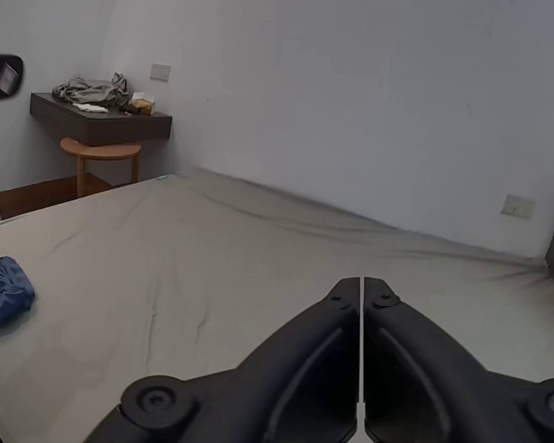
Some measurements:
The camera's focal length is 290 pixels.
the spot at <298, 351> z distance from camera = 3.0 in.
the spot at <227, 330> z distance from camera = 26.0 in.
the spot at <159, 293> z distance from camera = 28.5 in.
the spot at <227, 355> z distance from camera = 23.4 in.
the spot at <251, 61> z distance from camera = 55.2 in.
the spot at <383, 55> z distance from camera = 44.5 in.
